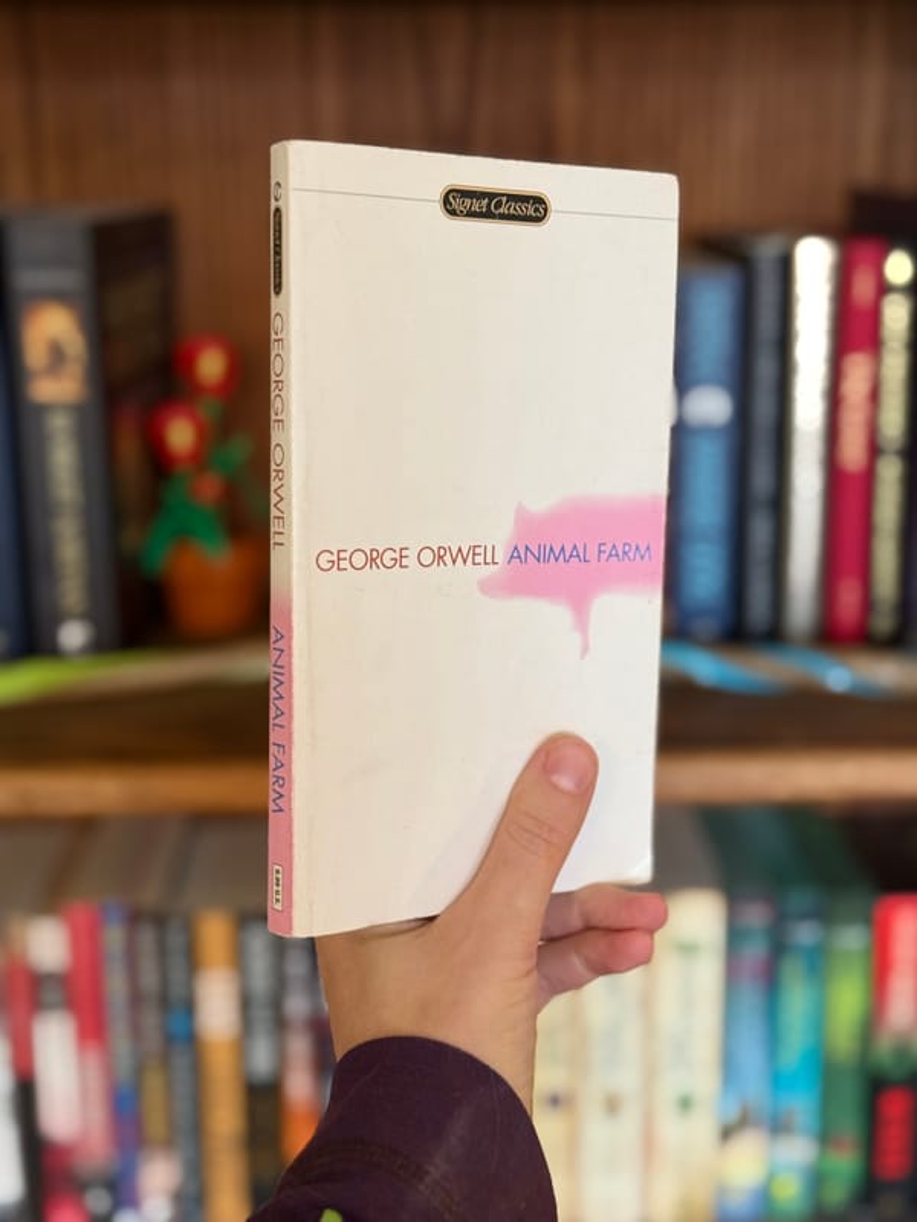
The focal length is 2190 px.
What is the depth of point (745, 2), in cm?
78.1
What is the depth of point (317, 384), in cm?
51.5
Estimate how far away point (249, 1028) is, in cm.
73.2
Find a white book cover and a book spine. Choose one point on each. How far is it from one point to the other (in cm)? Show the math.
White book cover: pixel (457, 515), depth ≈ 53.6 cm
Book spine: pixel (280, 573), depth ≈ 52.3 cm
Gap across the image ≈ 4.5 cm
Depth gap = 53.6 − 52.3 = 1.3 cm
Total distance = √(gap across the image² + depth gap²) = √(4.5² + 1.3²) = 4.7 cm
